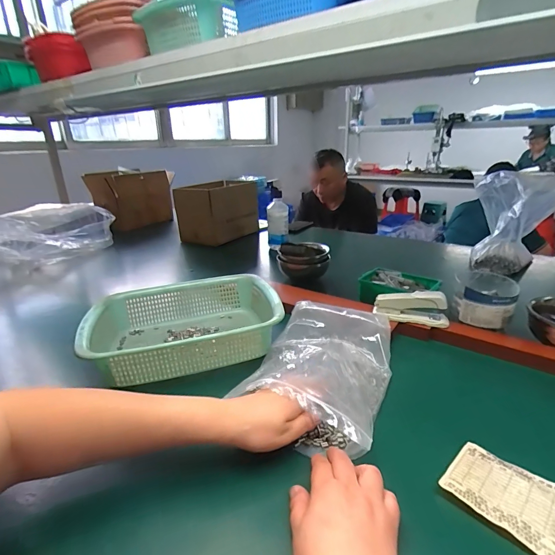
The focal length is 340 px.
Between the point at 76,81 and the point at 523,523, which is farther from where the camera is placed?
the point at 76,81

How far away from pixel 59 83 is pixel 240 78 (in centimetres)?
65.3

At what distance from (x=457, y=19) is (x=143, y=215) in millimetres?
1462

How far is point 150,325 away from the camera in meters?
0.646

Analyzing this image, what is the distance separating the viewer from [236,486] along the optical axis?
1.115ft

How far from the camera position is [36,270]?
104.1cm

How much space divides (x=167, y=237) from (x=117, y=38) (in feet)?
2.368

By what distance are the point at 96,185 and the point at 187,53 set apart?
1.019m

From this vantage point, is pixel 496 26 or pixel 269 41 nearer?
pixel 496 26

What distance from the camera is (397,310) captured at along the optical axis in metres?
0.621

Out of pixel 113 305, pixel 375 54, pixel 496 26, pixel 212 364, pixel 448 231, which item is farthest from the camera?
pixel 448 231

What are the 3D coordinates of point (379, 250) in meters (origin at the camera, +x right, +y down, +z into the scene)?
(0.393, -0.104, 1.315)

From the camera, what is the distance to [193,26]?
66.9 cm

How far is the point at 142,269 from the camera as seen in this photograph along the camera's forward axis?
1186 millimetres

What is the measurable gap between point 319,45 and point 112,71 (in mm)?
510

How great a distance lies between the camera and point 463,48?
0.387 meters

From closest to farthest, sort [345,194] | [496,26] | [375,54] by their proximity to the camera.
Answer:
1. [496,26]
2. [375,54]
3. [345,194]

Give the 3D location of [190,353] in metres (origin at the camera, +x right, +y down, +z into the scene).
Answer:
(-0.124, 0.108, 0.484)

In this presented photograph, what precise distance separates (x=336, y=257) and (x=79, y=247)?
96.0 centimetres

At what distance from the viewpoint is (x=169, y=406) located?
0.340 m

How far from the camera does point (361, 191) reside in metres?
1.810

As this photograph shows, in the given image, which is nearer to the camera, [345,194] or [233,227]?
[233,227]

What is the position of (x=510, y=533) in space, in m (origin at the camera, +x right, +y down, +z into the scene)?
(0.199, 0.220, 0.292)
